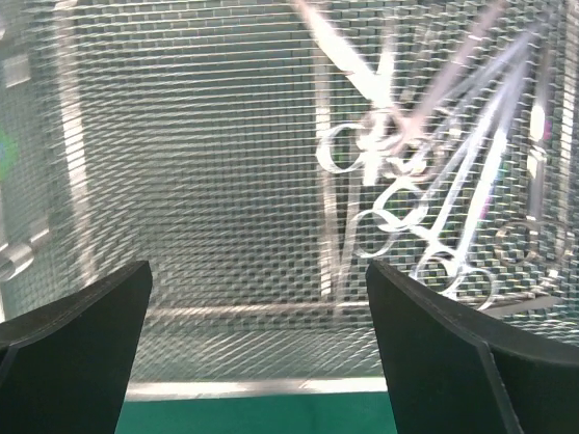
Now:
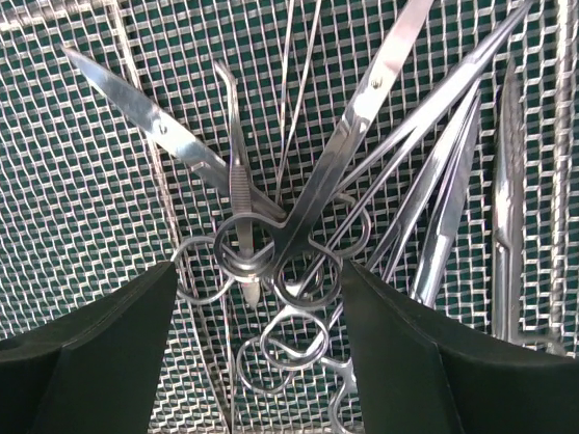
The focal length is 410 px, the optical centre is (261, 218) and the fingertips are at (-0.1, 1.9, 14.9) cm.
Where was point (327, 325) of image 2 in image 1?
[422, 197]
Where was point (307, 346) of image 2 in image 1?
[405, 215]
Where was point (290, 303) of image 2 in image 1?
[400, 177]
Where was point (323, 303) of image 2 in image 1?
[426, 176]
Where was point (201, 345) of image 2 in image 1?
[327, 210]
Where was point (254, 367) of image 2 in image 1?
[363, 231]
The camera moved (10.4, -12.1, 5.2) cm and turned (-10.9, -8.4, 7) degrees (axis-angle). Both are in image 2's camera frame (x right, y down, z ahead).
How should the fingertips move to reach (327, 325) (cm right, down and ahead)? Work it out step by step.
Same point in image 1: (422, 197)
Lens distortion: small
Corrected for the turn = (422, 197) rotated by (10.9, 8.4, -7) degrees = (494, 87)
Disparity in y = 87 - 325 = -238 px
Pixels from centre = 87 - 218 = -131 px
Depth = (focal length * move down - pixels from centre * move ahead) / disparity = (410 * (-12.1) - (-131) * 5.2) / (-238) = (-4961 - (-681.2)) / (-238) = -4279.8 / (-238) = 18.0 cm
Right of the camera = (x - centre x) * depth / focal length = (327 - 261) * 18.0 / 410 = 2.9 cm
Down from the camera = (y - centre y) * depth / focal length = (325 - 218) * 18.0 / 410 = 4.7 cm
From the fingertips = (right, down, depth) - fingertips = (2.9, 4.7, 18.0) - (-0.1, 1.9, 14.9) = (3.0, 2.8, 3.1) cm
Is that point where the fingertips would close? no
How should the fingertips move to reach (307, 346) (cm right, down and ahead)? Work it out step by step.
Same point in image 1: (405, 215)
Lens distortion: small
Corrected for the turn = (405, 215) rotated by (10.9, 8.4, -7) degrees = (475, 110)
Disparity in y = 110 - 346 = -236 px
Pixels from centre = 110 - 218 = -108 px
Depth = (focal length * move down - pixels from centre * move ahead) / disparity = (410 * (-12.1) - (-108) * 5.2) / (-236) = (-4961 - (-561.6)) / (-236) = -4399.4 / (-236) = 18.6 cm
Right of the camera = (x - centre x) * depth / focal length = (307 - 261) * 18.6 / 410 = 2.1 cm
Down from the camera = (y - centre y) * depth / focal length = (346 - 218) * 18.6 / 410 = 5.8 cm
From the fingertips = (right, down, depth) - fingertips = (2.1, 5.8, 18.6) - (-0.1, 1.9, 14.9) = (2.2, 3.9, 3.7) cm
Is that point where the fingertips would close? no
